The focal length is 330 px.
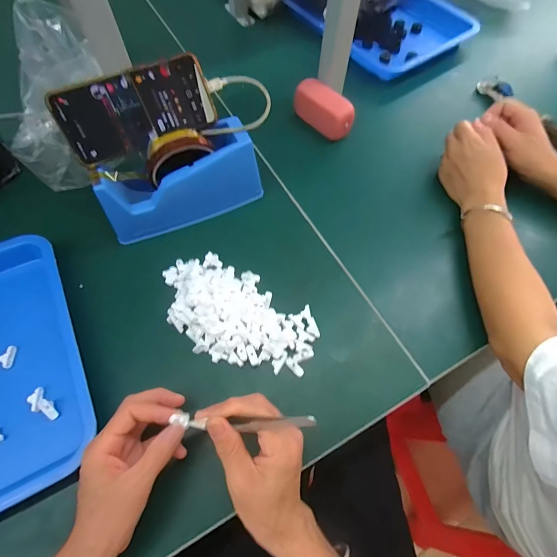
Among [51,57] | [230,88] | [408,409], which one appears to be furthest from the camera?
[408,409]

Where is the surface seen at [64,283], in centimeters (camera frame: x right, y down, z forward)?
(-24.9, 0.6, 38.3)

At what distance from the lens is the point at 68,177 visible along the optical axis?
0.481 metres

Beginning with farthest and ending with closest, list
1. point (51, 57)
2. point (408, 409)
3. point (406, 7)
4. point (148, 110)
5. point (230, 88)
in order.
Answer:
point (408, 409)
point (406, 7)
point (230, 88)
point (51, 57)
point (148, 110)

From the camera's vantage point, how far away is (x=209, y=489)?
33.2cm

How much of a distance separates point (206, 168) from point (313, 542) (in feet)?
1.269

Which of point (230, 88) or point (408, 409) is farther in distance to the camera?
point (408, 409)

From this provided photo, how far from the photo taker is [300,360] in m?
0.363

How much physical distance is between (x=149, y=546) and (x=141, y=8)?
934 mm

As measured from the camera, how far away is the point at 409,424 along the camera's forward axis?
0.817m

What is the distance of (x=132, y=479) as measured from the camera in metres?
0.263

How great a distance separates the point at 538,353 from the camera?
30.4cm

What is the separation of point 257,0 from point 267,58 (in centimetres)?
12.5

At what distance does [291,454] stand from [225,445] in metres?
0.053

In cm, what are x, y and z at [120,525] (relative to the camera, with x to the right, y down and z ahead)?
(-12.1, 18.9, 25.1)

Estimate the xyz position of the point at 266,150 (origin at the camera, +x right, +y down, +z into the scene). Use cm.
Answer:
(-1.9, -21.3, 55.0)

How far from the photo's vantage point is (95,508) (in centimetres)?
25.3

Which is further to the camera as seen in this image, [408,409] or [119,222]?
[408,409]

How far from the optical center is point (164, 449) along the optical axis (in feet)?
0.915

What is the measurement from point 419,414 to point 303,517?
63.5cm

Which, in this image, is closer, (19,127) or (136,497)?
(136,497)

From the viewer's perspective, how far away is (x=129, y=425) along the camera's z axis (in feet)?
0.929

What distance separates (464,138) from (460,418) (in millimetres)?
419
